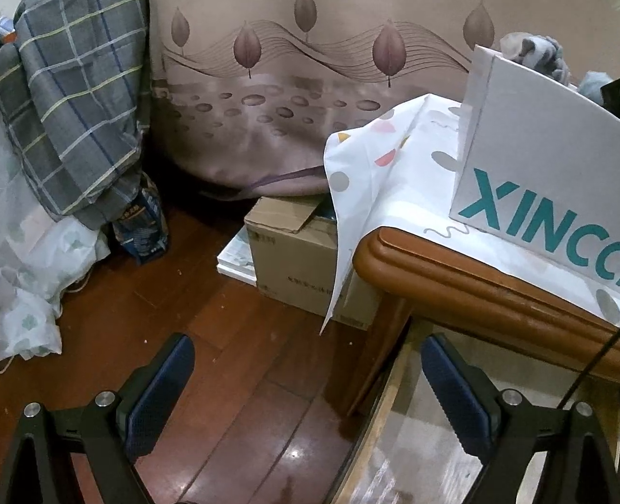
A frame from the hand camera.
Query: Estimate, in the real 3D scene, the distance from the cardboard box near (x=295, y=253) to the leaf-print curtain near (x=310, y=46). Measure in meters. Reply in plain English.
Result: Straight-line distance, the cardboard box near (x=295, y=253) to the leaf-print curtain near (x=310, y=46): 0.385 m.
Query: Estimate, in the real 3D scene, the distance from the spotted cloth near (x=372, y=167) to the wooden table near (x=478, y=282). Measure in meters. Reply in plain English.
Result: Straight-line distance, the spotted cloth near (x=372, y=167) to the wooden table near (x=478, y=282): 0.323 m.
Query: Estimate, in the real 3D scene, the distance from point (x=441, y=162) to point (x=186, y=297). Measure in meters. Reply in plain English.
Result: Straight-line distance, point (x=441, y=162) to point (x=186, y=297): 0.682 m.
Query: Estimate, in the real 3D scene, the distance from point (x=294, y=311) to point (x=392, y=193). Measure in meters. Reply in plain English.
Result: Straight-line distance, point (x=294, y=311) to point (x=392, y=193): 0.533 m.
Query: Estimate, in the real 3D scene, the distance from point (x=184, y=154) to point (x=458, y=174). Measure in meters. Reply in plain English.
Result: Straight-line distance, point (x=184, y=154) to point (x=458, y=174): 0.729 m.
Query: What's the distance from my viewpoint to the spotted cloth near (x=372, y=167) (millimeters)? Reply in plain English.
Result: The depth of the spotted cloth near (x=372, y=167) is 441 mm.
